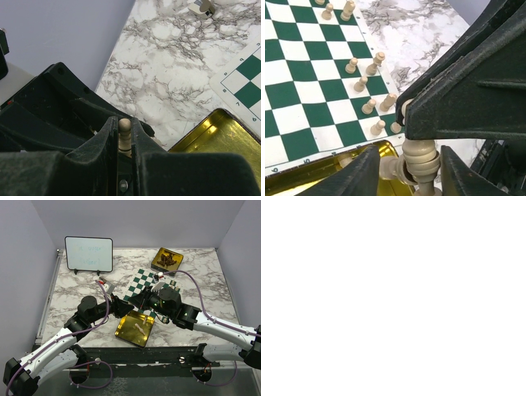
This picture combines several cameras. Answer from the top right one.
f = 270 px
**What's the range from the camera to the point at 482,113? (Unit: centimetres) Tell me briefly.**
11.7 centimeters, roughly.

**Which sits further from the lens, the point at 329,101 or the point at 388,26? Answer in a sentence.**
The point at 388,26 is deeper.

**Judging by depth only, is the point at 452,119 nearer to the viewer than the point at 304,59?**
yep

